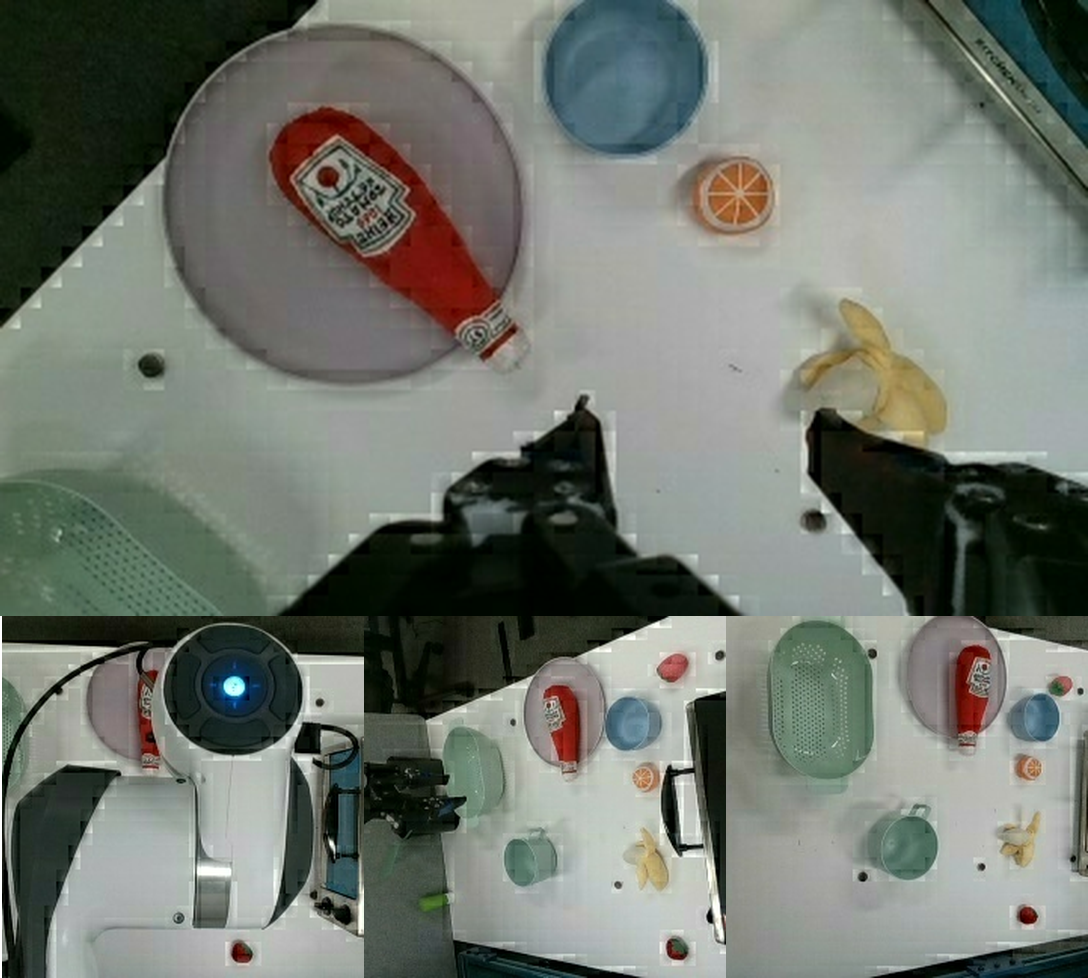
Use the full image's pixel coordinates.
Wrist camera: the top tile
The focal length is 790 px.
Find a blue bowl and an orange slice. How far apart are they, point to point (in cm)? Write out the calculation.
Blue bowl: pixel (624, 70), depth ≈ 54.5 cm
Orange slice: pixel (735, 194), depth ≈ 54.7 cm
Difference across the image ≈ 11.4 cm
Depth difference = 54.7 − 54.5 = 0.2 cm
Distance = √(difference across the image² + depth difference²) = √(11.4² + 0.2²) = 11.4 cm
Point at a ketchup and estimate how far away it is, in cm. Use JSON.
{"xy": [396, 240], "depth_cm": 50.6}
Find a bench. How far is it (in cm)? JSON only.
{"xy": [668, 334], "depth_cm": 56.2}
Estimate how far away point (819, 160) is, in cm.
56.3
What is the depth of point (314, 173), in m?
0.502
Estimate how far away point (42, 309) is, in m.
0.564
